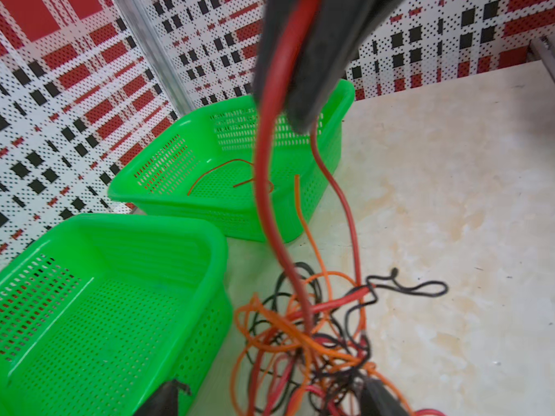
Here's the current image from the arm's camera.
What is the current distance between the fingertips and the green basket near column 103, row 315 in m?
0.386 m
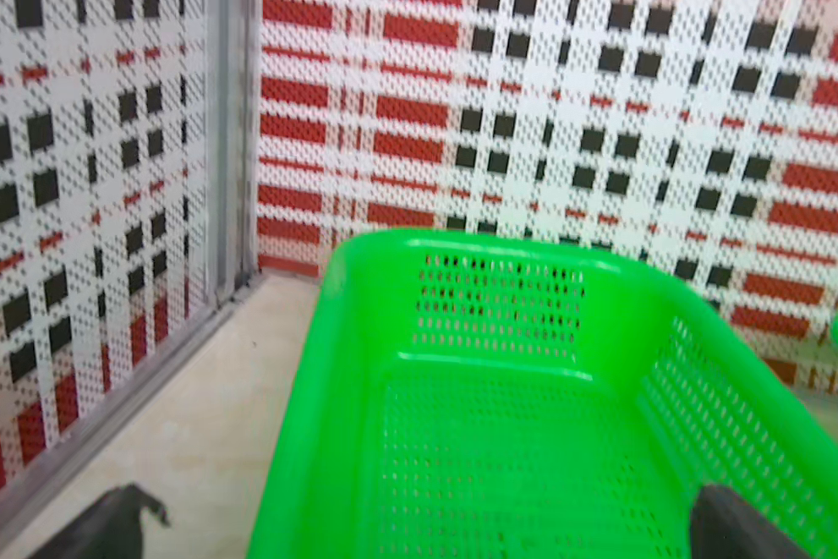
What is the current distance between the fingertips and the green basket near column 526, row 393 in m?
0.362 m
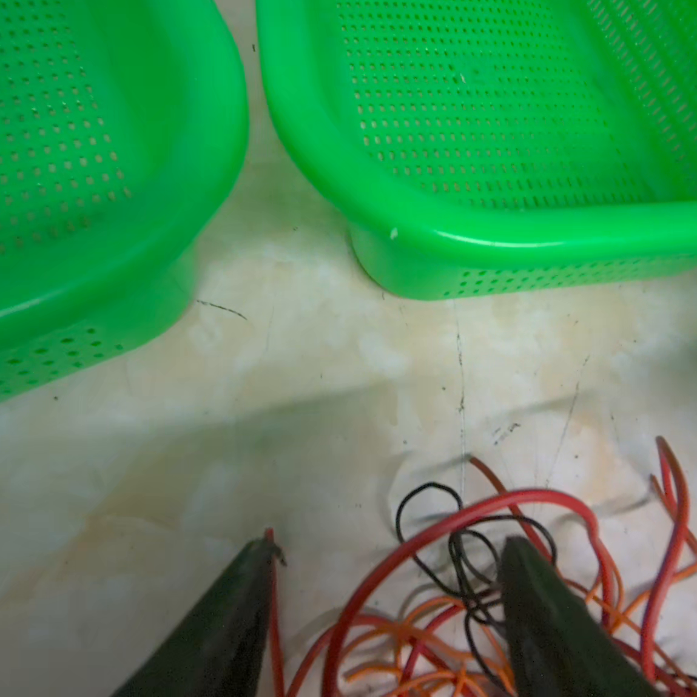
What is the current distance between the fingertips and the green basket near column 24, row 109 in m?
0.268 m
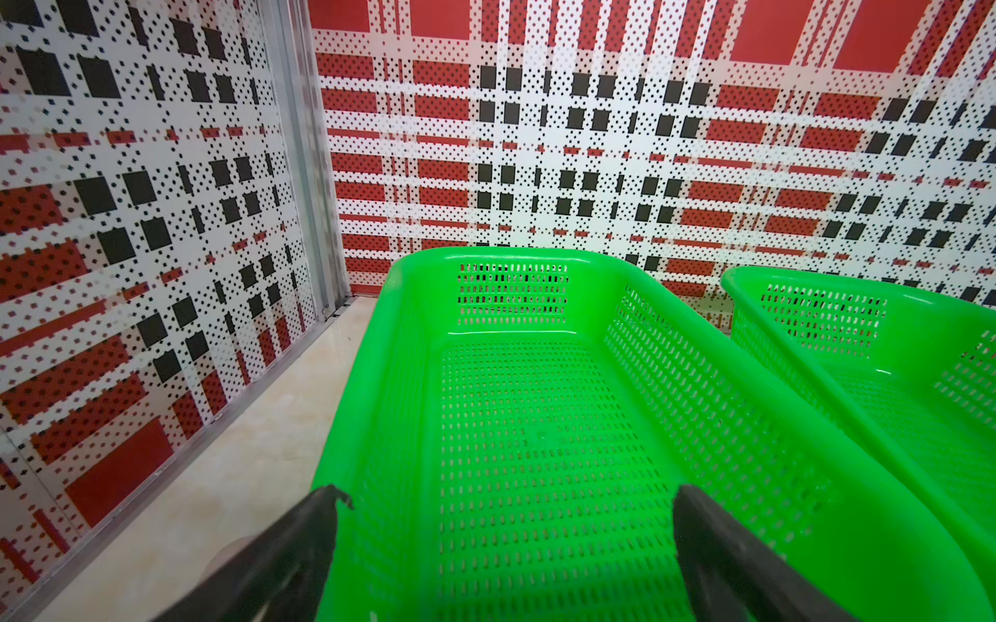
What is the current distance between the fingertips and the green basket near column 544, row 394 in m?
0.251 m
